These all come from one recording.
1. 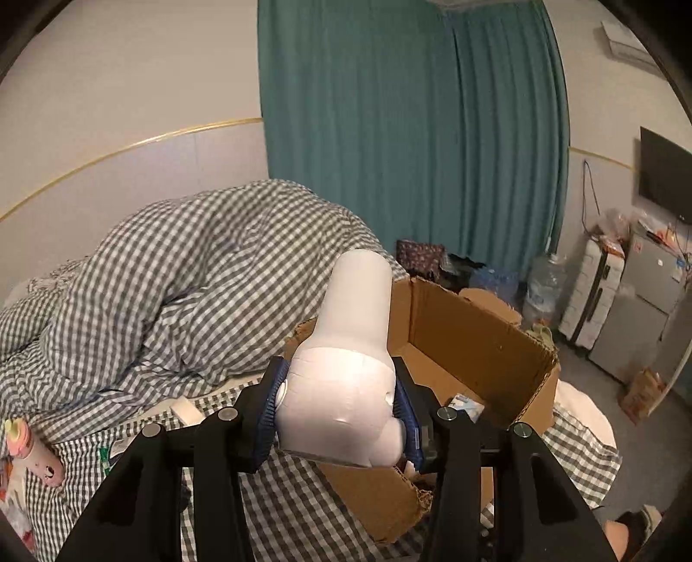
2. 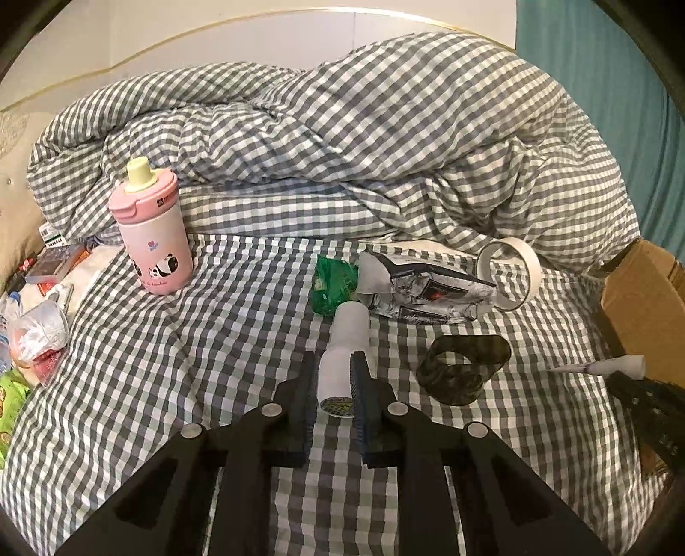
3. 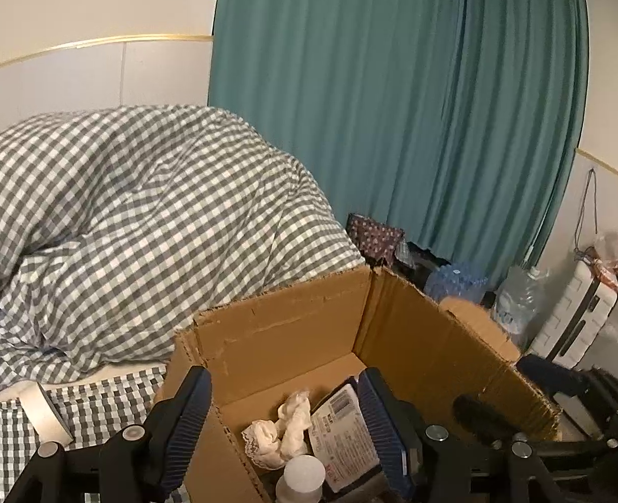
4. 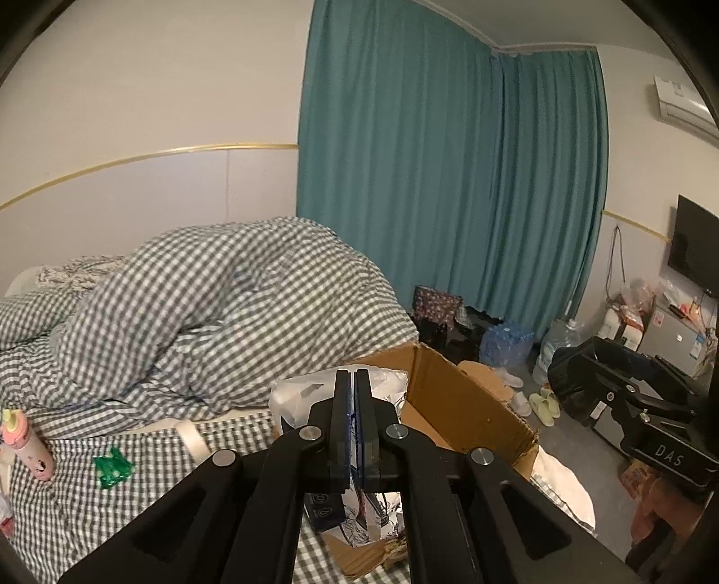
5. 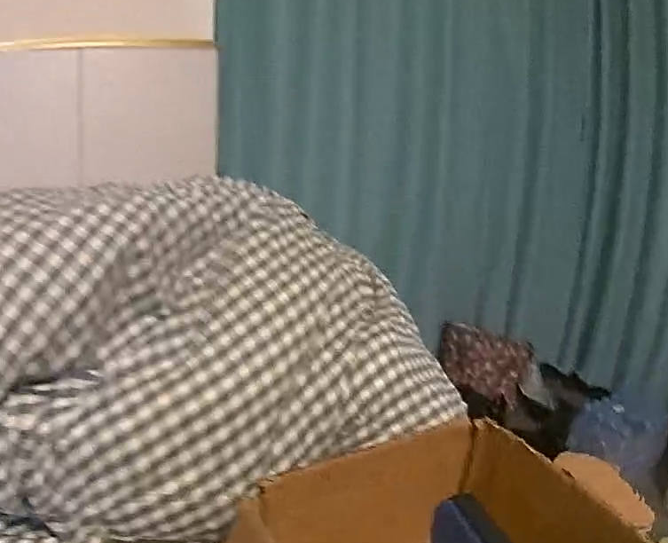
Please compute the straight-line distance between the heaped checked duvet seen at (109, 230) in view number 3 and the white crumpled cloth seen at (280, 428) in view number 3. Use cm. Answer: 29.3
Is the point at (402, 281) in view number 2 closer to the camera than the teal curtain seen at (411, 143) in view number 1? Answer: yes
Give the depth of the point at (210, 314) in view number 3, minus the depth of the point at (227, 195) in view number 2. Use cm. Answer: -5.0
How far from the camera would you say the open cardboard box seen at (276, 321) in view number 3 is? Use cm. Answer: 31.1
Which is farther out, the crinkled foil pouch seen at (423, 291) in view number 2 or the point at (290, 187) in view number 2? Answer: point at (290, 187) in view number 2
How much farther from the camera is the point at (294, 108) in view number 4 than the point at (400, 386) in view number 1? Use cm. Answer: 93.8
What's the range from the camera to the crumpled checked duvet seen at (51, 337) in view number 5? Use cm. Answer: 41.4
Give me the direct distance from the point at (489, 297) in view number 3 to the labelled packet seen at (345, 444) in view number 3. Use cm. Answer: 182.9
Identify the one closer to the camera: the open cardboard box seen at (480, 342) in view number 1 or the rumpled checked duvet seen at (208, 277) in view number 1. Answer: open cardboard box
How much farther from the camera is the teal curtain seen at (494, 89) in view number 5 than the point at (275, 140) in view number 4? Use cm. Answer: 73.3
